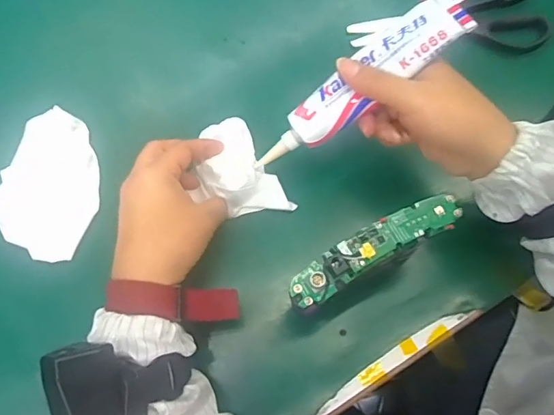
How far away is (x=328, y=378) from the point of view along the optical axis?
0.356 meters

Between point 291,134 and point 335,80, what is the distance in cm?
5.1

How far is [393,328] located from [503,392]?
224 millimetres

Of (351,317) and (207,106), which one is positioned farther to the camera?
(207,106)

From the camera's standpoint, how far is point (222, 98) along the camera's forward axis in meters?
0.442

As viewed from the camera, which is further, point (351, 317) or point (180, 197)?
point (351, 317)

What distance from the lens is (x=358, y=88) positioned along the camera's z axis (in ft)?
1.079

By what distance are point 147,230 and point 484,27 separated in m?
0.364

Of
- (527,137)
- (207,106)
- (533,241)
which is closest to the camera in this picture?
(527,137)

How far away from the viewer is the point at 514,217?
13.16 inches

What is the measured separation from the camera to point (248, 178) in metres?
0.373

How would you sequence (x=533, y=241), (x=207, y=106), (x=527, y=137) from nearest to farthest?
(x=527, y=137)
(x=533, y=241)
(x=207, y=106)

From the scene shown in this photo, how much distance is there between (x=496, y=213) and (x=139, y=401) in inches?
10.37

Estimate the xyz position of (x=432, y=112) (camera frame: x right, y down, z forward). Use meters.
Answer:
(0.102, -0.062, 0.316)

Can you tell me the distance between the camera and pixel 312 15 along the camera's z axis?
465 mm

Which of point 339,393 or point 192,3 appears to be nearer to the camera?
point 339,393

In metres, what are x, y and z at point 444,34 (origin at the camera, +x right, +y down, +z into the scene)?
(0.106, -0.110, 0.306)

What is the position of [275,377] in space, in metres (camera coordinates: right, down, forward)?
(-0.001, 0.131, 0.373)

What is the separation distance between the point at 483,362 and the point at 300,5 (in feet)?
1.497

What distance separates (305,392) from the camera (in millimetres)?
358

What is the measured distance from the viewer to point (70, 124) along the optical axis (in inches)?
16.08

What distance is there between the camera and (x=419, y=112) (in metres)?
0.320

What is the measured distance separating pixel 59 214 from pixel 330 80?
23.8 centimetres
